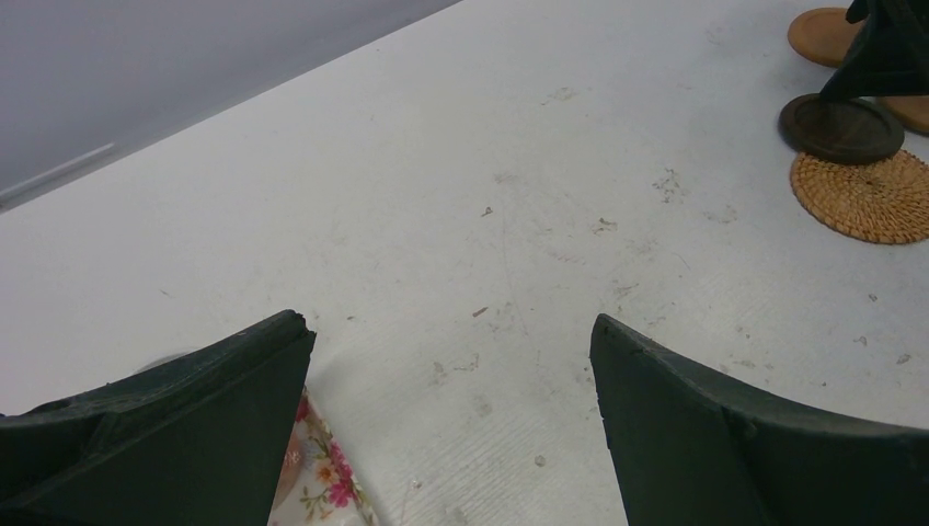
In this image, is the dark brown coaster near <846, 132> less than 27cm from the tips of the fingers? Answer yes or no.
No.
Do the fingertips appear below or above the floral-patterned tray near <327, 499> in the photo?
Above.
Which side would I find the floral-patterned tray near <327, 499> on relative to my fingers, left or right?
Left.
